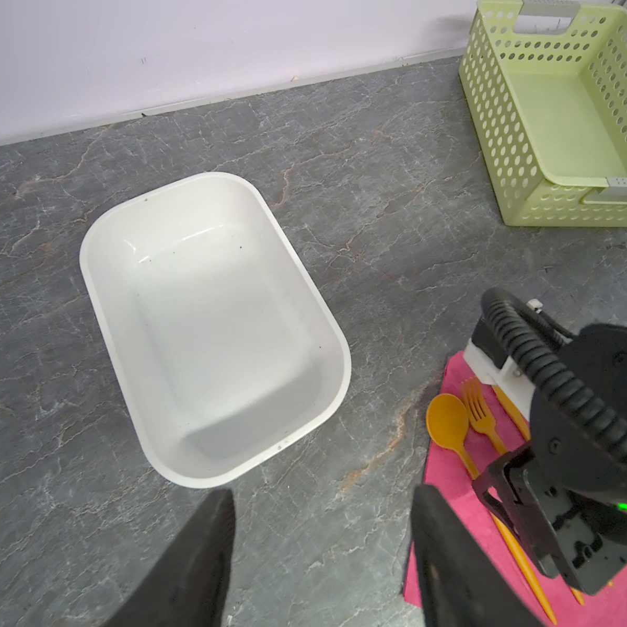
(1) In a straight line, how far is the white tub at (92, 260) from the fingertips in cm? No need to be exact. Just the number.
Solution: 29
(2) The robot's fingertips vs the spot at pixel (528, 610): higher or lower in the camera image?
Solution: higher
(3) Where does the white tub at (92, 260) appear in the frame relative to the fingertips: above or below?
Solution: above
